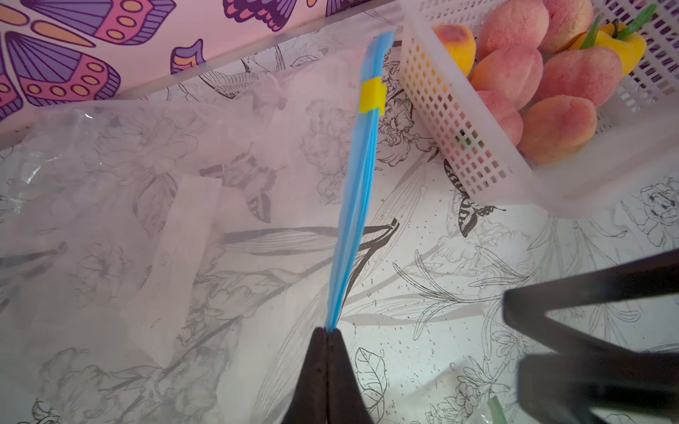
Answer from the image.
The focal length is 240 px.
What depth would a depth sensor at the camera report for the surface at <100, 206>? (Unit: metres) -> Approx. 0.245 m
Which is nearer to us in this shot, the surface at <217, 131> or the surface at <315, 289>? -> The surface at <315, 289>
Say the depth of the surface at <49, 401>. (Unit: metres) -> Approx. 0.198 m
Depth of the surface at <86, 311> from the viewer? (Unit: metres) -> Approx. 0.218 m
What depth does the camera see the surface at <232, 101> at? (Unit: metres) -> Approx. 0.294 m
Can you tell how far the surface at <168, 330> is from the camera? (Unit: metres) -> Approx. 0.220 m
